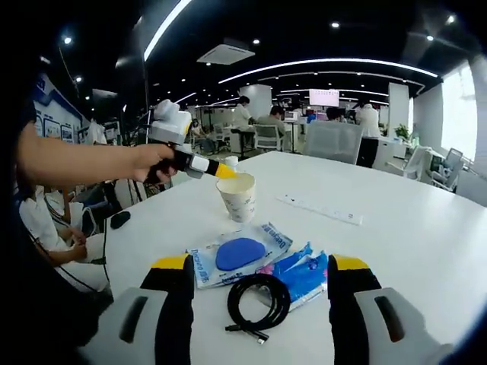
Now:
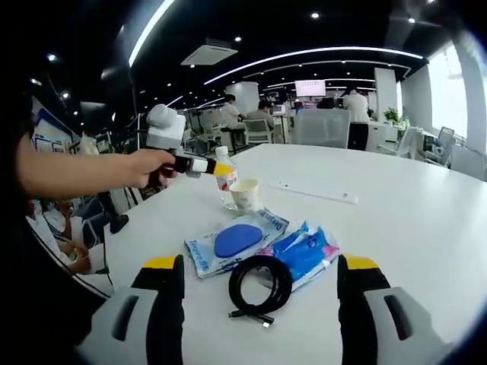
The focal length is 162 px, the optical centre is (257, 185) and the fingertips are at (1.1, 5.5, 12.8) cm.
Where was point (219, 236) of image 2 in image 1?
[221, 248]
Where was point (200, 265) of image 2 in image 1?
[200, 276]
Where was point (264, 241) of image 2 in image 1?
[266, 258]
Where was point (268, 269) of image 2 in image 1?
[267, 288]
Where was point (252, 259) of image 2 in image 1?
[252, 276]
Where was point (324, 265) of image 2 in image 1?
[323, 288]
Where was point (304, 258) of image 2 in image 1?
[304, 280]
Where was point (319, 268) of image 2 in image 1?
[318, 290]
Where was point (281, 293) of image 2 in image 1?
[278, 312]
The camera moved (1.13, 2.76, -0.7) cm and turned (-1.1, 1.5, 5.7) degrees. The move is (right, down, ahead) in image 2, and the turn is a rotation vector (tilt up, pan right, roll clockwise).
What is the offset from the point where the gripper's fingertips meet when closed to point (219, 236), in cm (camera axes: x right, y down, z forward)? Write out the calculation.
Match in image 1: (221, 248)
Lens distortion: too large to triangulate
Depth by eye ≈ 35.7 cm
Right of the camera ≈ -8.8 cm
Down from the camera ≈ 11.9 cm
Offset = (right, down, depth) - fingertips = (-8.8, 11.9, 35.7) - (1.1, 5.5, 12.8) = (-9.9, 6.4, 22.9) cm
Between the fingers? no
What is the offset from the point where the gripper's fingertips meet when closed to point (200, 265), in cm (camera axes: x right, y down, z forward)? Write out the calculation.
Match in image 1: (200, 276)
Lens distortion: too large to triangulate
Depth by eye ≈ 28.4 cm
Right of the camera ≈ -11.5 cm
Down from the camera ≈ 16.2 cm
Offset = (right, down, depth) - fingertips = (-11.5, 16.2, 28.4) - (1.1, 5.5, 12.8) = (-12.6, 10.7, 15.6) cm
Between the fingers? no
